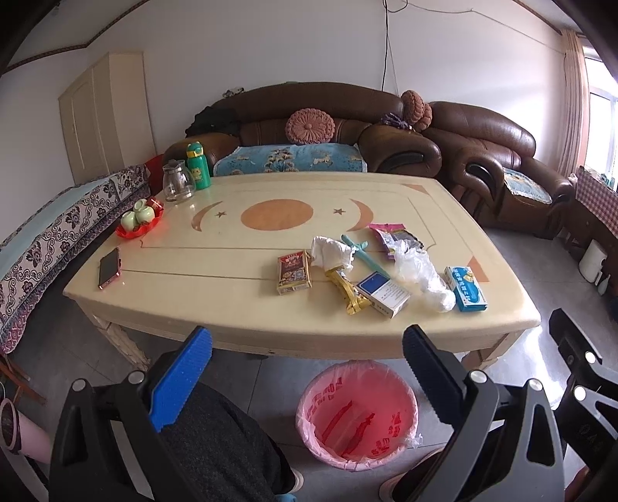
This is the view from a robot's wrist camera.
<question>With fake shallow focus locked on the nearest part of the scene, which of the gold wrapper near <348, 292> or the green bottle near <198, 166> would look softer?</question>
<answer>The green bottle</answer>
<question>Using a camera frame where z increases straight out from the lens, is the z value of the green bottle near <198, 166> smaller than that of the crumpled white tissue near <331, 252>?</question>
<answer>No</answer>
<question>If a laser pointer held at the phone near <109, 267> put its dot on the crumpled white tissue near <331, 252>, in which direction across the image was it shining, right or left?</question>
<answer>Right</answer>
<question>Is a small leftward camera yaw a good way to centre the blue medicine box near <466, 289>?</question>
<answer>No</answer>
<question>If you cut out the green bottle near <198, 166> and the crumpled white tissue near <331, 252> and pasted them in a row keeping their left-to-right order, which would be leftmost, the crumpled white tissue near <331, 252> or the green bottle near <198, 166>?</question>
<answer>The green bottle</answer>
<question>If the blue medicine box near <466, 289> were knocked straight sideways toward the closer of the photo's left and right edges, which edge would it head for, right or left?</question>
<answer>Right</answer>
